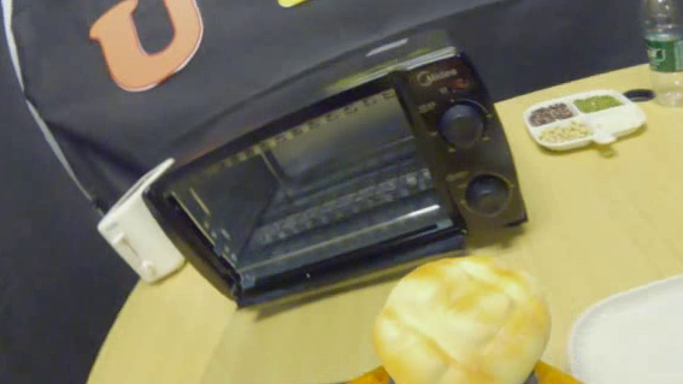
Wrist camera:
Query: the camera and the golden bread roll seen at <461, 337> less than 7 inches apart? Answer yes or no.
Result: yes
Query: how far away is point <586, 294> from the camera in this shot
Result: 25.0 centimetres
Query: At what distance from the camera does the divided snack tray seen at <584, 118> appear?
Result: 43.8 centimetres
